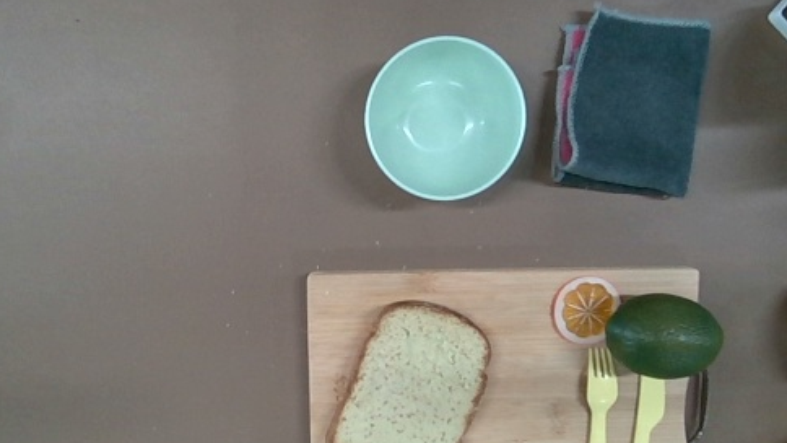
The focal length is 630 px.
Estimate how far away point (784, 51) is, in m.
0.514
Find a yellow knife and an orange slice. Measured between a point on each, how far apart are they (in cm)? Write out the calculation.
Yellow knife: at (654, 390), depth ≈ 53.4 cm
Orange slice: at (584, 305), depth ≈ 52.3 cm
Offset across the image ≈ 9.7 cm
Depth offset = 53.4 − 52.3 = 1.1 cm
Distance = √(offset across the image² + depth offset²) = √(9.7² + 1.1²) = 9.8 cm
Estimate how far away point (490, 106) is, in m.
0.490
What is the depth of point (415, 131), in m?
0.509
